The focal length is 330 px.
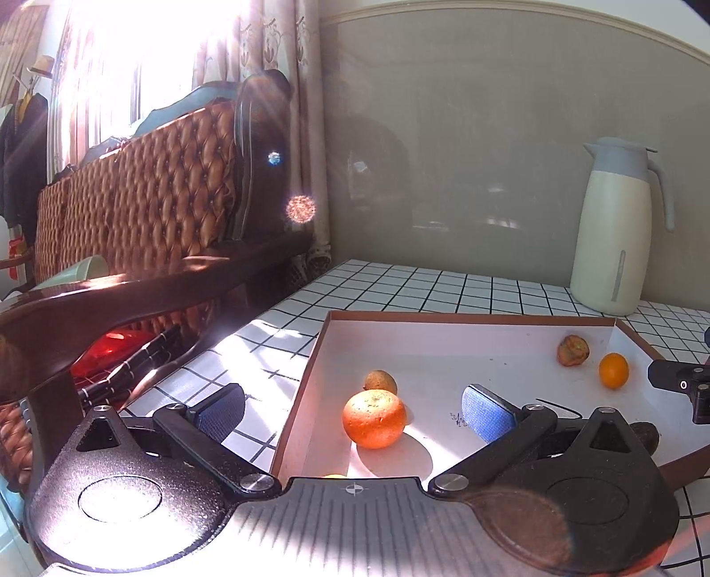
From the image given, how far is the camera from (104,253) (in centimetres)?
71.6

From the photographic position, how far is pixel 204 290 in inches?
15.77

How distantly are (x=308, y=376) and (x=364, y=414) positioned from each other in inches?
2.17

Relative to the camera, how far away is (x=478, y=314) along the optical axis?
0.31 meters

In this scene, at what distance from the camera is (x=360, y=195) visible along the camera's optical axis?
652 mm

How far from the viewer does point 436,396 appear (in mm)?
267

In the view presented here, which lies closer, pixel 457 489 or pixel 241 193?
pixel 457 489

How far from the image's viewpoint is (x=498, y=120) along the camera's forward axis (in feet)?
1.62

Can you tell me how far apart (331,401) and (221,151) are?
0.50m

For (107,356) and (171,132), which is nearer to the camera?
(107,356)

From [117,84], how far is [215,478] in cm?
190.5

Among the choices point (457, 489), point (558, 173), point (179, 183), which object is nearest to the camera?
point (457, 489)

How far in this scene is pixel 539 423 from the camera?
0.265ft

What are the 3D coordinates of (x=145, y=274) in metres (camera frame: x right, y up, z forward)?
(-0.257, 0.039, 0.346)

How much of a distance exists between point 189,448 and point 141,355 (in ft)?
1.72

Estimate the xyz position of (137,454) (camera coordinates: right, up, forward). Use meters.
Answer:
(-0.052, -0.035, 0.061)

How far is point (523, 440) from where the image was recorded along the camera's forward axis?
7.3 centimetres

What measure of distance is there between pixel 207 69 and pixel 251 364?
715 mm

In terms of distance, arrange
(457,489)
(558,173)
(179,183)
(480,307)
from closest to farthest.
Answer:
(457,489) → (480,307) → (558,173) → (179,183)

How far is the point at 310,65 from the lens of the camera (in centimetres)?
53.5

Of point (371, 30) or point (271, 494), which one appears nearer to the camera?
point (271, 494)

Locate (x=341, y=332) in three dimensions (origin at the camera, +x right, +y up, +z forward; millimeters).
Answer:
(-14, -25, 319)

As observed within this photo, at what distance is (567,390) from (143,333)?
70.9 centimetres
